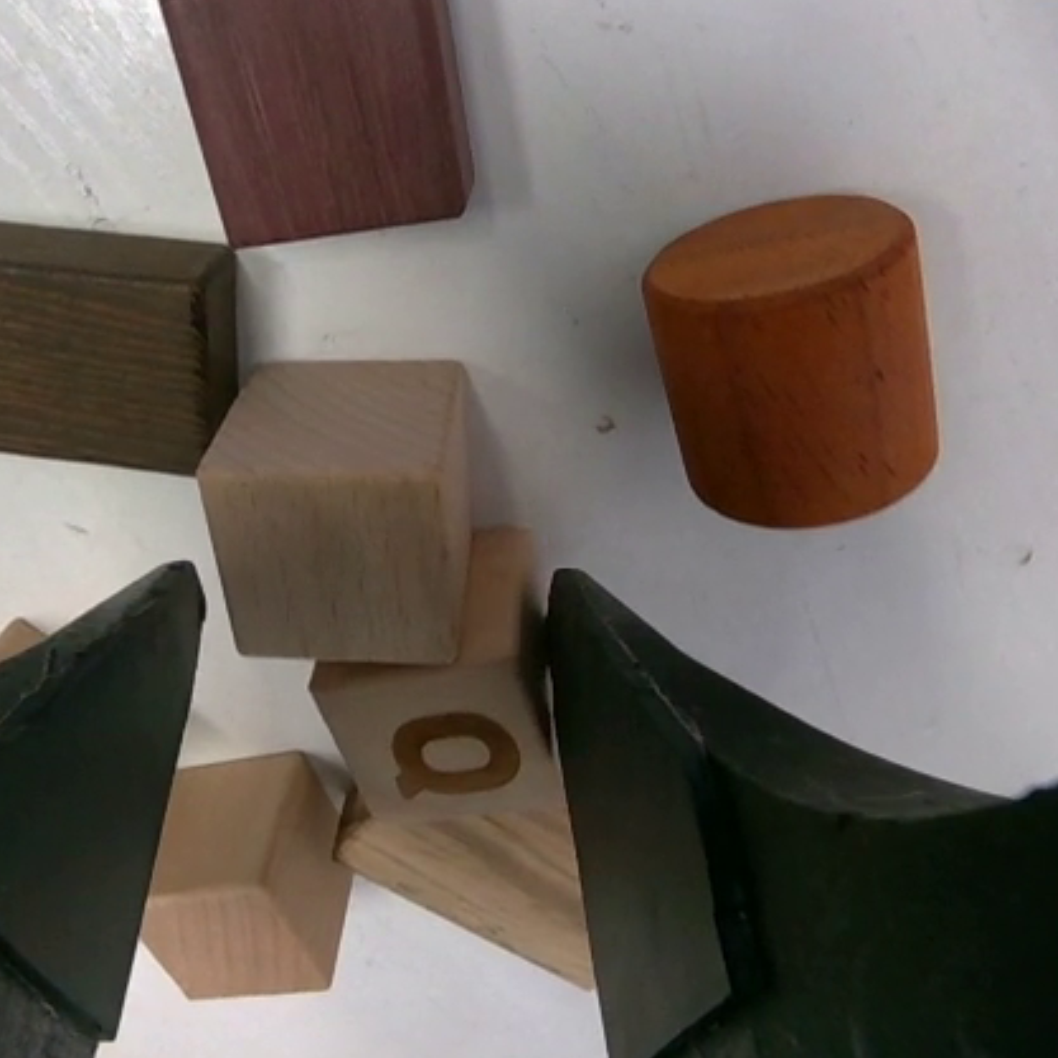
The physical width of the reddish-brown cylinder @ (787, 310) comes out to 2.7 cm.
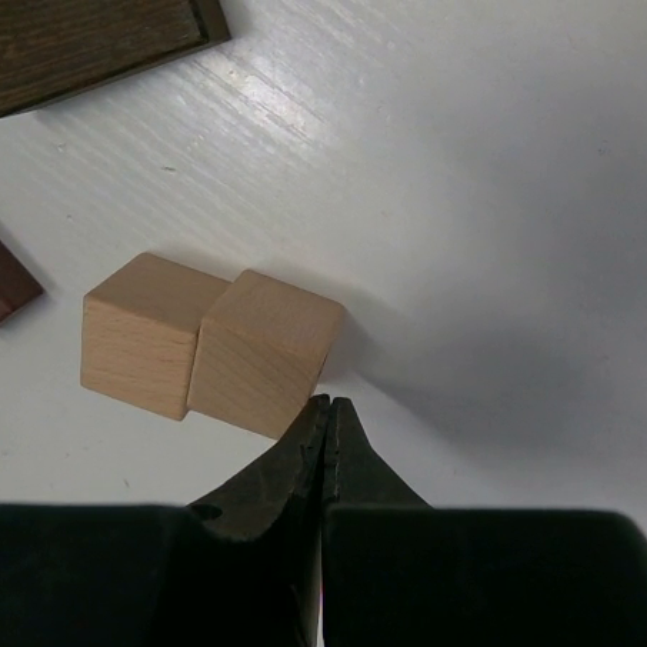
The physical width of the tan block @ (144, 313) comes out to 2.9 cm.
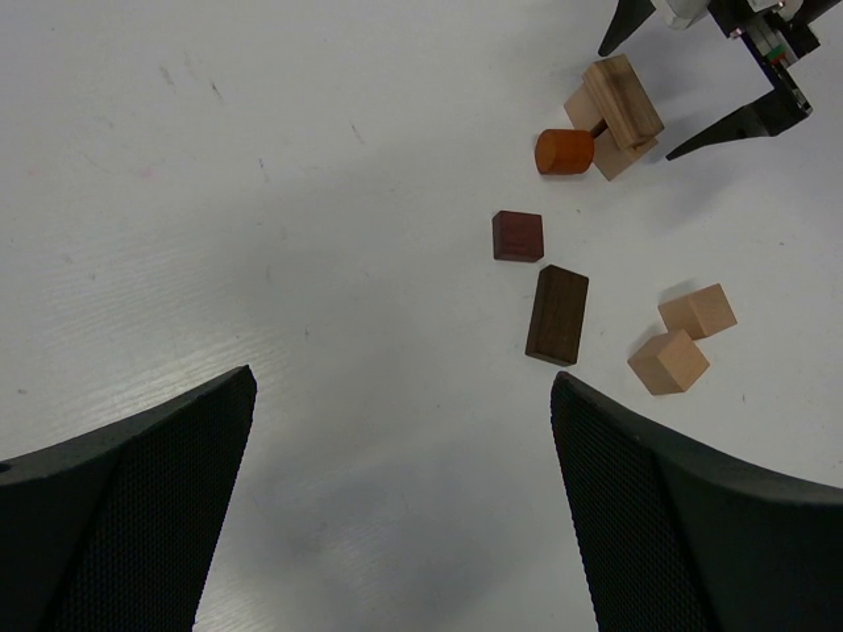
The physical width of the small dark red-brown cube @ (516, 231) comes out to 3.2 cm.
